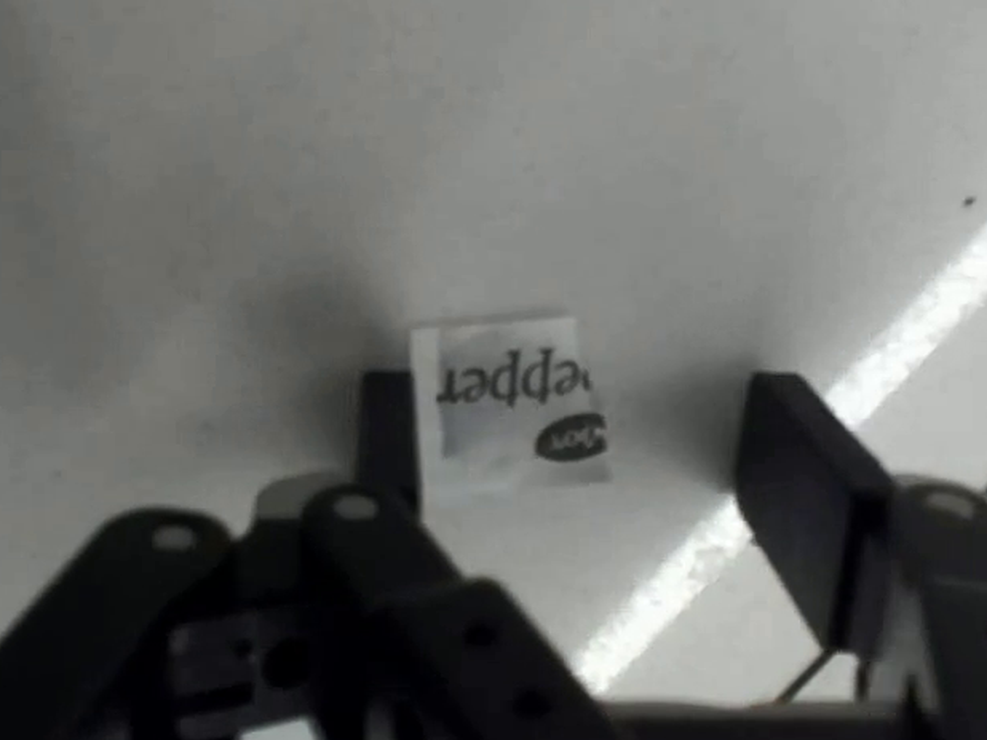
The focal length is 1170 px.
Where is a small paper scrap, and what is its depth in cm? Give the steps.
Location: (511, 425)
Edge pixels: (502, 321), (517, 487)
Size in pixels = sqrt((517 - 502)^2 + (487 - 321)^2) = 167 px
Real size: about 2.4 cm
Depth = focal length * real size / size in pixels = 1170 * 2.4 / 167 = 16.8 cm
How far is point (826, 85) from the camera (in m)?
0.161
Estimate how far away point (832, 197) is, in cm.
16.4
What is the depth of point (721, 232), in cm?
16.4
